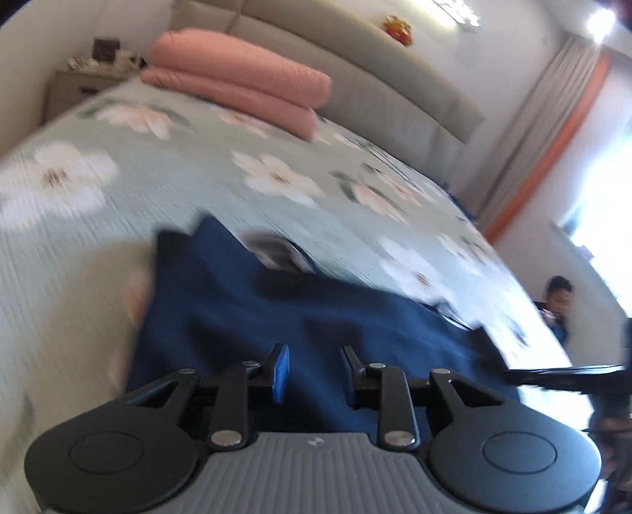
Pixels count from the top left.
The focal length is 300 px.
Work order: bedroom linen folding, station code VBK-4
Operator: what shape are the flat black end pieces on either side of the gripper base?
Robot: Rounded, like discs
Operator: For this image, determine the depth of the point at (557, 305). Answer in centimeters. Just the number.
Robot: 133.3
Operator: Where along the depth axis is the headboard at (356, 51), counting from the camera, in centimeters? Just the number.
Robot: 115.1
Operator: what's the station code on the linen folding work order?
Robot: VBK-4
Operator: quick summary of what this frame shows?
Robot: A black two-jaw gripper faces a bed with a floral cover and dark blue cloth on it, in a room with a curtained window.
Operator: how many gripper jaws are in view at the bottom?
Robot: There are two gripper jaws.
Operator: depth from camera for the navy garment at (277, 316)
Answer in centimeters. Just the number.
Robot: 21.5
